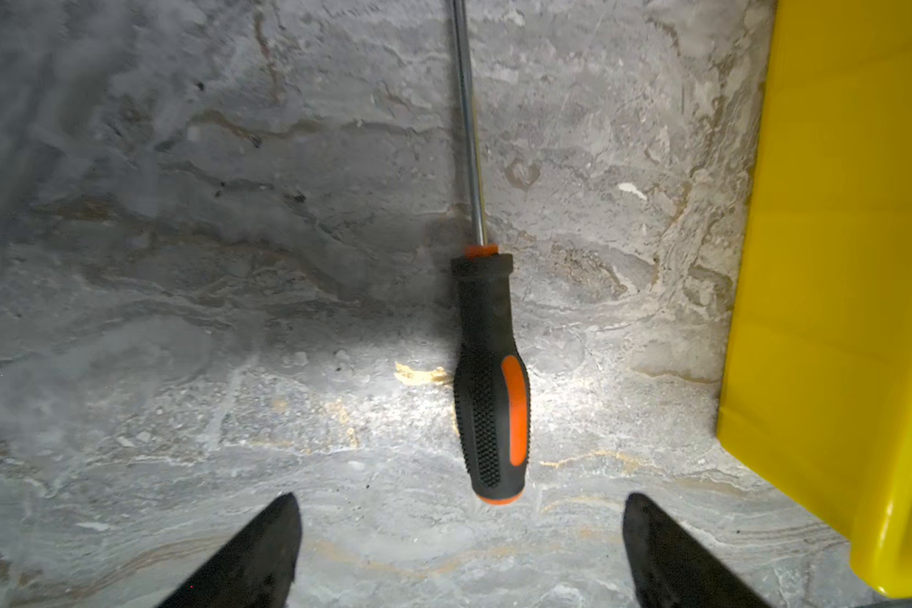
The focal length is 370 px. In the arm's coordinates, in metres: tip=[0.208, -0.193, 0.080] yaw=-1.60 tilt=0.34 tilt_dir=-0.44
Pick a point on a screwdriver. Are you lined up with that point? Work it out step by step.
Screwdriver: pixel (493, 393)
Going straight down, the gripper lands at: (440, 407)
Offset right in the image ≈ 0.019 m
Offset up in the image ≈ 0.015 m
Image right, in the arm's axes = (cos(yaw), sin(yaw)) = (cos(-1.60), sin(-1.60)) = (-0.029, -1.000)
Image up, in the arm's axes = (-sin(yaw), cos(yaw)) = (1.000, -0.029)
Move = offset right * image right + offset up * image up = 0.019 * (-0.029, -1.000) + 0.015 * (1.000, -0.029) = (0.014, -0.019) m
Target = tip + move = (0.208, -0.193) + (0.014, -0.019) = (0.222, -0.212) m
Length of the move = sqrt(0.014^2 + (-0.019)^2) = 0.024 m
Lined up (within 0.02 m)? 0.024 >= 0.02, so no
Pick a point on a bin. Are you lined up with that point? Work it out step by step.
Bin: pixel (858, 413)
Going straight down, the gripper lands at: (440, 407)
Offset right in the image ≈ 0.137 m
Offset up in the image ≈ 0.014 m
Image right, in the arm's axes = (cos(yaw), sin(yaw)) = (cos(-1.60), sin(-1.60)) = (-0.029, -1.000)
Image up, in the arm's axes = (-sin(yaw), cos(yaw)) = (1.000, -0.029)
Move = offset right * image right + offset up * image up = 0.137 * (-0.029, -1.000) + 0.014 * (1.000, -0.029) = (0.010, -0.137) m
Target = tip + move = (0.208, -0.193) + (0.010, -0.137) = (0.218, -0.330) m
Length of the move = sqrt(0.010^2 + (-0.137)^2) = 0.137 m
Lined up (within 0.02 m)? 0.137 >= 0.02, so no
